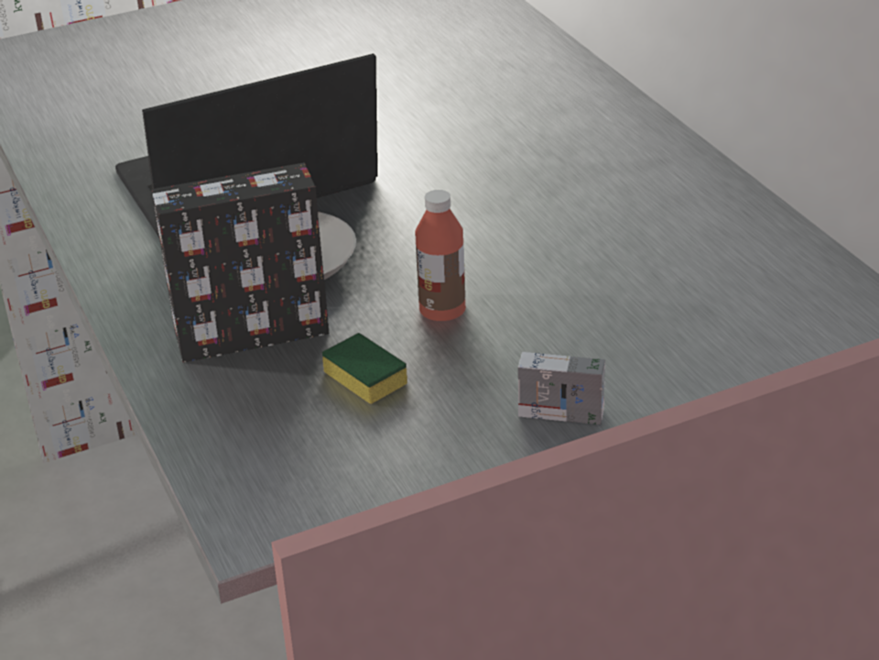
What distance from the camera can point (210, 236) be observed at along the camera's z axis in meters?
1.75

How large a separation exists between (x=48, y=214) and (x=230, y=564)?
0.75m

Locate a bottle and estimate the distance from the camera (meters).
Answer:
(439, 259), 1.828 meters

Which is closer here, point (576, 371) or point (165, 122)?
point (576, 371)

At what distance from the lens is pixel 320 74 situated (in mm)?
2000

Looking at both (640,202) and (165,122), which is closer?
(165,122)

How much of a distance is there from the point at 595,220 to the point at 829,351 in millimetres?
386

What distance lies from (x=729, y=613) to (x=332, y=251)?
776 millimetres

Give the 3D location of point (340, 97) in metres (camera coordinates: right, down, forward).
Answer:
(-0.128, -0.300, 2.035)

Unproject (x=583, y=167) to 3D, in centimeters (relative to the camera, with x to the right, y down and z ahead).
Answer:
(19.8, -22.3, 216.4)

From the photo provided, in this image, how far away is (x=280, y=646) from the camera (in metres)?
2.64

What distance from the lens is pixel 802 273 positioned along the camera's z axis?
6.338 ft

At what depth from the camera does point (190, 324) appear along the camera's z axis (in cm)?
180.2

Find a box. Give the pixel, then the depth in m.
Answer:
(243, 260), 1.775 m

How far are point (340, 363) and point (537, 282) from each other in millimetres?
303

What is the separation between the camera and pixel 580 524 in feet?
4.20

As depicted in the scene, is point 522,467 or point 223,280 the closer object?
point 522,467

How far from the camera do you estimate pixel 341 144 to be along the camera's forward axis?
208.3 centimetres

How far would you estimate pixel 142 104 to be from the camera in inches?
93.17
